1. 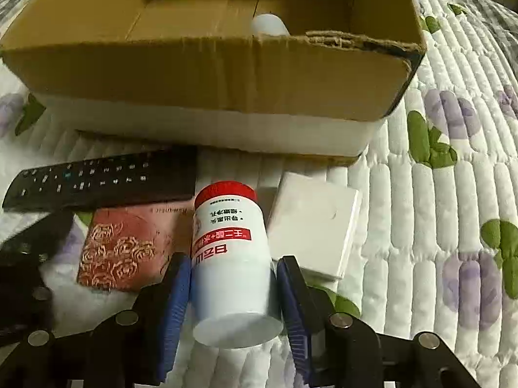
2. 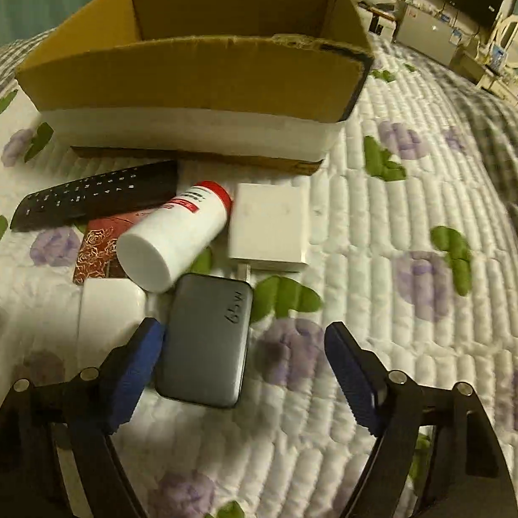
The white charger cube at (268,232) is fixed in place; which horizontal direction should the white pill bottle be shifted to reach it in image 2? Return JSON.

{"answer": "right"}

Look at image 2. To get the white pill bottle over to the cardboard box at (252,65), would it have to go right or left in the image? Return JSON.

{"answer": "right"}

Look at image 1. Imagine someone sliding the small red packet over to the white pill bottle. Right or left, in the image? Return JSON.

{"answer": "right"}

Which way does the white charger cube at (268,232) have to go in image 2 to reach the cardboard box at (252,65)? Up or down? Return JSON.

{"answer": "up"}

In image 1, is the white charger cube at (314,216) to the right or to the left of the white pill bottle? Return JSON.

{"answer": "right"}

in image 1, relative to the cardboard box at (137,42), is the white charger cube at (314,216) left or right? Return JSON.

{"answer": "right"}

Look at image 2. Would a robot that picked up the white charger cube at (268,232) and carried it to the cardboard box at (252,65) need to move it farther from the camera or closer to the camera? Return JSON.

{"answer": "closer"}

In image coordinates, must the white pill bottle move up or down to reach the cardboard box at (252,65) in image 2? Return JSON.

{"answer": "up"}

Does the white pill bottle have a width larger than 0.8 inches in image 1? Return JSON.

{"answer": true}

